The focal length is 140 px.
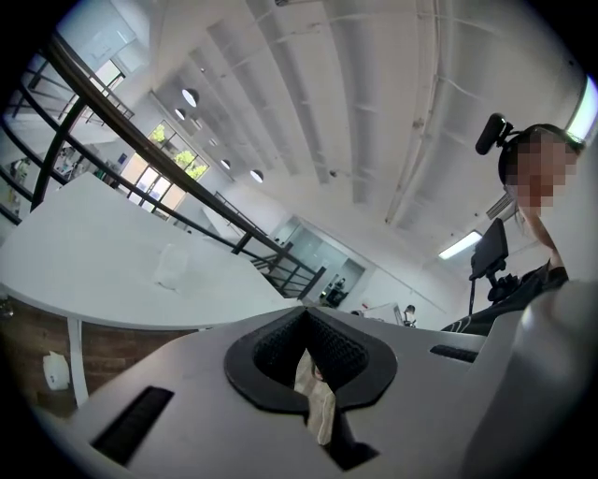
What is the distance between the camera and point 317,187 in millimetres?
5129

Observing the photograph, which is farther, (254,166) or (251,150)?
(254,166)

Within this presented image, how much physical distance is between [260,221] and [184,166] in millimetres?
4524

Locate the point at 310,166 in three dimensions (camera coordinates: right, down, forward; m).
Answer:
(0.301, -2.521, 4.554)

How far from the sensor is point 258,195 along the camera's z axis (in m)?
5.945

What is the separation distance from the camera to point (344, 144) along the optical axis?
2989mm

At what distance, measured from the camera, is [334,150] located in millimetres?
3358

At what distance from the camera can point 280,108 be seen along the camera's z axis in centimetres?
300.8

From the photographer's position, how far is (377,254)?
367.5 centimetres

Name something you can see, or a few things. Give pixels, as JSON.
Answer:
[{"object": "ceiling strip light", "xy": [458, 246]}]

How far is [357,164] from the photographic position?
3.108 metres

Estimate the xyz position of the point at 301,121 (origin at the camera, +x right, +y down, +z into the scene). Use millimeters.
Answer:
(-16, -2967, 2951)

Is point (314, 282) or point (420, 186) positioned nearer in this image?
point (420, 186)

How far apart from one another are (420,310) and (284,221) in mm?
5144

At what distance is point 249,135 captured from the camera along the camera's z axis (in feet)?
14.611

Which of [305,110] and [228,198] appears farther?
[228,198]

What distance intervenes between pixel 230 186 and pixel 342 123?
20.207ft

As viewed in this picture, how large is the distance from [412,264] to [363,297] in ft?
5.323
